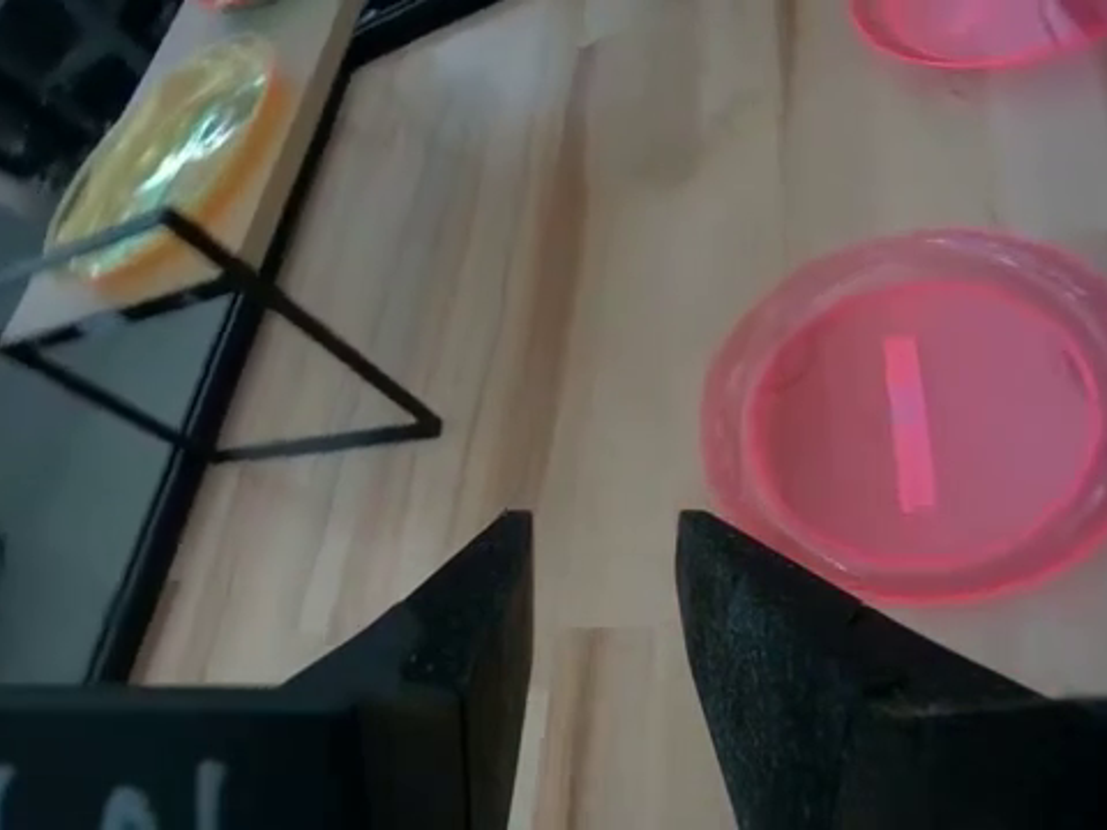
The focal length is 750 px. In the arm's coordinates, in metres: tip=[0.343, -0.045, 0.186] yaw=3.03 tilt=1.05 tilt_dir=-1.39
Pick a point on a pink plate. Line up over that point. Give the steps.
Pink plate: at (937, 400)
Going straight down, the gripper lands at: (845, 780)
Gap right in the picture ≈ 0.065 m
Gap up in the picture ≈ 0.127 m
Picture right, in the arm's axes = (cos(yaw), sin(yaw)) = (cos(3.03), sin(3.03)) = (-0.994, 0.111)
Picture up, in the arm's axes = (-sin(yaw), cos(yaw)) = (-0.111, -0.994)
Move = gap right × picture right + gap up × picture up = 0.065 × (-0.994, 0.111) + 0.127 × (-0.111, -0.994) = (-0.079, -0.119) m
Target = tip + move = (0.343, -0.045) + (-0.079, -0.119) = (0.264, -0.164) m
Length of the move = √((-0.079)² + (-0.119)²) = 0.143 m
Lined up already (within 0.02 m)? 0.143 ≥ 0.02, so no
